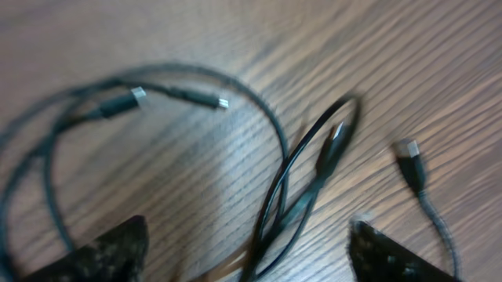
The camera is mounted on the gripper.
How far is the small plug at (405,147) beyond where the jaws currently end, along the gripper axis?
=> around 11.5 cm
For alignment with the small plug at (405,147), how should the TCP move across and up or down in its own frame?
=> 12.7 cm to the right / 2.4 cm down
